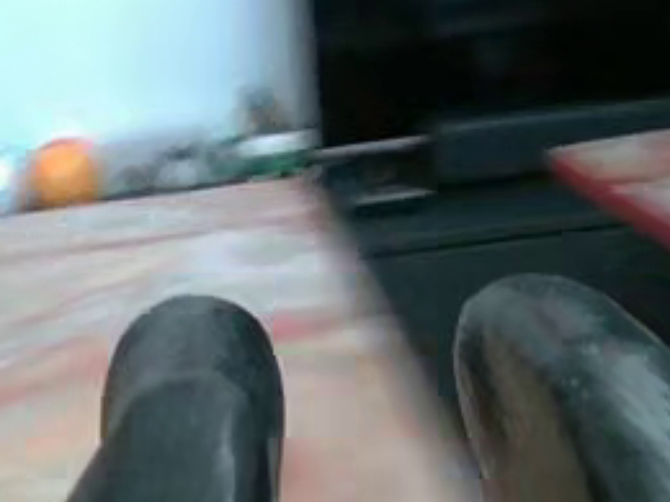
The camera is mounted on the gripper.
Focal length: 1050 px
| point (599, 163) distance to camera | 841 millimeters |
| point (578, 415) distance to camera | 72 millimeters |
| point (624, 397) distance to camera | 73 millimeters |
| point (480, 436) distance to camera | 101 millimeters |
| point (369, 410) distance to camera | 437 millimeters |
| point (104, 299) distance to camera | 618 millimeters |
